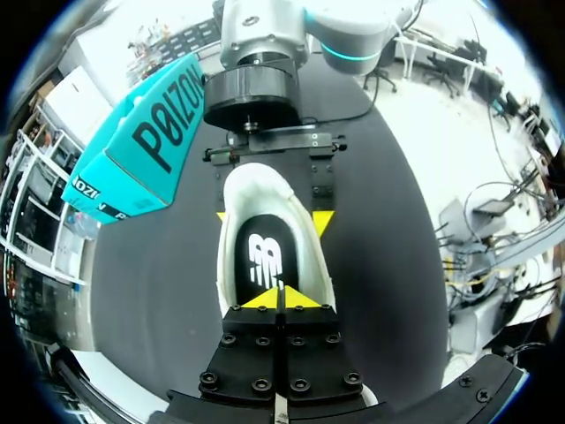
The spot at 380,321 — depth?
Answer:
16.1 centimeters
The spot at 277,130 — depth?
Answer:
15.5 centimeters
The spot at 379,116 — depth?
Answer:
28.8 centimeters
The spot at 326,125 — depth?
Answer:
29.2 centimeters
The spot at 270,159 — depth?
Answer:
27.0 centimeters
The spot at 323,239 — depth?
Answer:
21.2 centimeters
